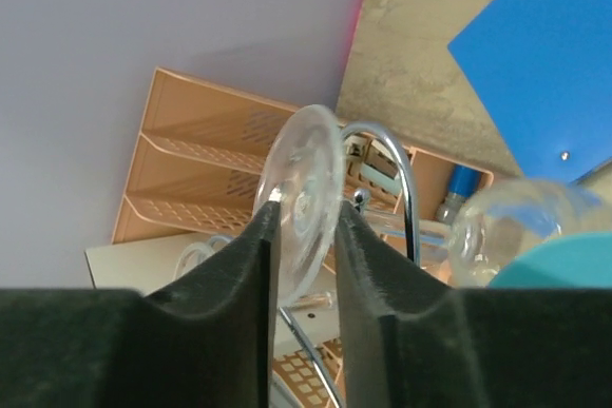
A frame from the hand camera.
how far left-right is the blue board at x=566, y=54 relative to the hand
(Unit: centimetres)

right: 24.2

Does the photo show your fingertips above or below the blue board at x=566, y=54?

below

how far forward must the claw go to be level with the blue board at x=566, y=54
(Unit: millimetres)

268

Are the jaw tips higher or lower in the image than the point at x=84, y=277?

higher

